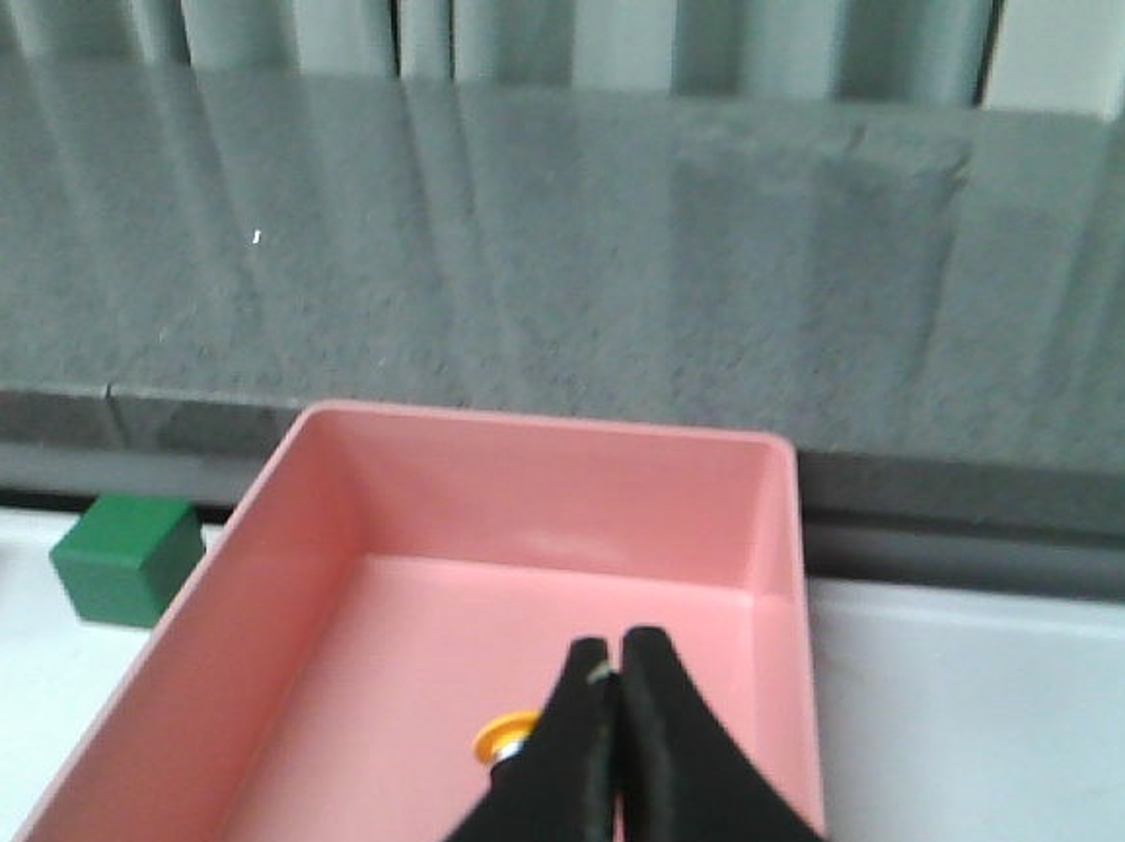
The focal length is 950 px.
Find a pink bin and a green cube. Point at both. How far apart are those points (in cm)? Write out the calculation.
Pink bin: at (396, 592), depth ≈ 50.6 cm
Green cube: at (123, 562), depth ≈ 46.2 cm
Difference across the image ≈ 12.1 cm
Depth difference = 50.6 − 46.2 = 4.4 cm
Distance = √(difference across the image² + depth difference²) = √(12.1² + 4.4²) = 12.9 cm
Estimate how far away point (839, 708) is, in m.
0.458
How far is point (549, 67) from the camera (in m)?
1.048
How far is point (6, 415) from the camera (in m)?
0.514
